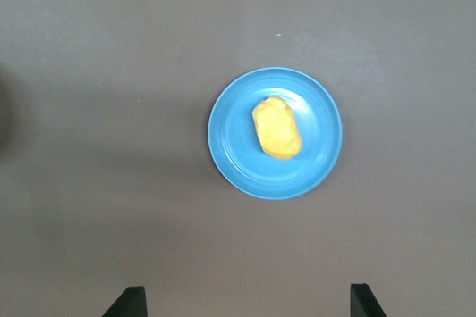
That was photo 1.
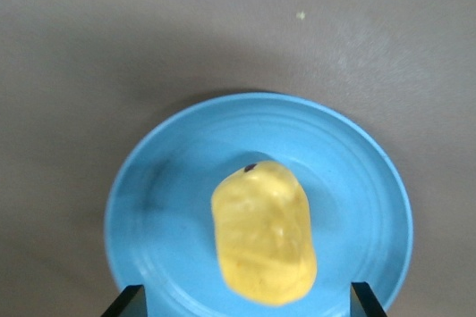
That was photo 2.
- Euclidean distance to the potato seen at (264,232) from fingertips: 0.037 m.
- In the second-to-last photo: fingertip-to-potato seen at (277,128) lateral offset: 0.023 m right.
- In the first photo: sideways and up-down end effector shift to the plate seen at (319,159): 0.086 m right, 0.026 m up.
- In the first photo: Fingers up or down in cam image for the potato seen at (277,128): Up.
